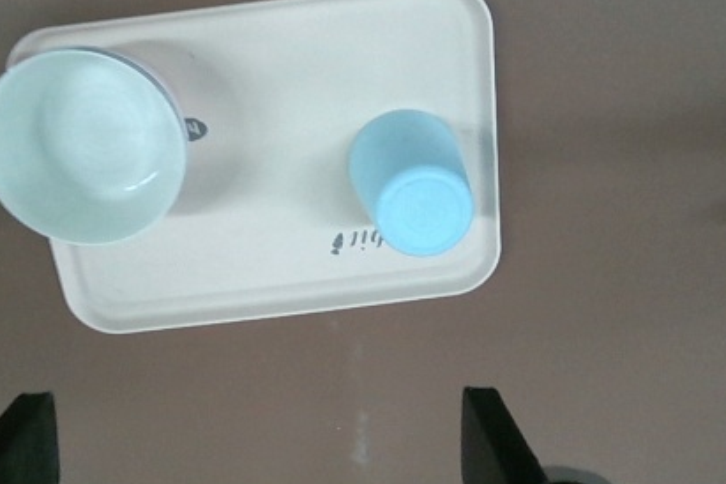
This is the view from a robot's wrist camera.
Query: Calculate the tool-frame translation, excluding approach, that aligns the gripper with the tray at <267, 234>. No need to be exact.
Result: The in-plane displacement from the gripper axis to the tray at <267, 234> amounts to 17 mm to the left and 28 mm down.
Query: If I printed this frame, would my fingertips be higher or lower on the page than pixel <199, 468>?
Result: In the frame, the fingertips appear higher than pixel <199, 468>.
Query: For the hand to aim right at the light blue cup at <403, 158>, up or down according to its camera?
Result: For the jaws to point directly at the light blue cup at <403, 158>, the camera frame direction is up.
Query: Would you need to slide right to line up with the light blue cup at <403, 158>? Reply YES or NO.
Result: YES.
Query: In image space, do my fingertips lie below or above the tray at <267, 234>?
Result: The fingertips appear below the tray at <267, 234> in the image.
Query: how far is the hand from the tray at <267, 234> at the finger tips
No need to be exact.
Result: The gap from the gripper tips to the tray is around 311 mm.
